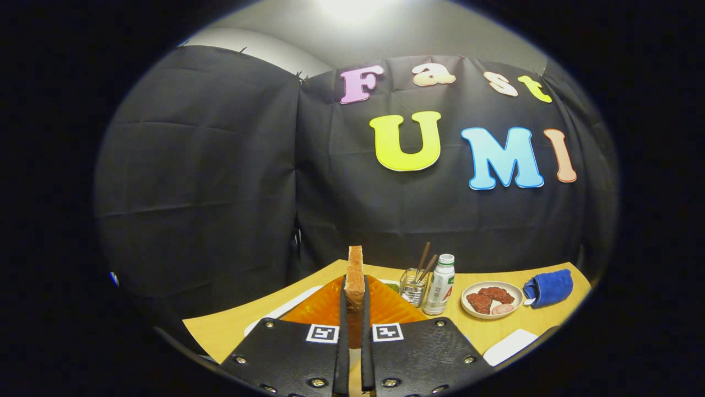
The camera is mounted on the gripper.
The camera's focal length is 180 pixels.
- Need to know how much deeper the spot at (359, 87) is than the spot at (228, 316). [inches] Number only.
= 17.2
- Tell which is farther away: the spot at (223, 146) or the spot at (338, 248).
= spot at (338, 248)
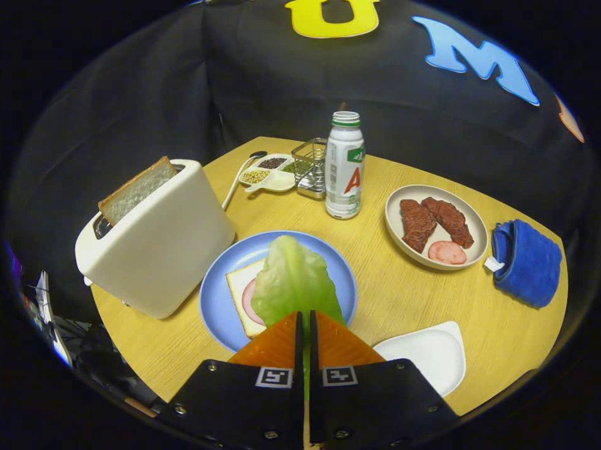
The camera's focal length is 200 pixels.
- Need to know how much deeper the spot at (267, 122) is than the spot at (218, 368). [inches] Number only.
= 23.4
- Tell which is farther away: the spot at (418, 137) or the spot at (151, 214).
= spot at (418, 137)
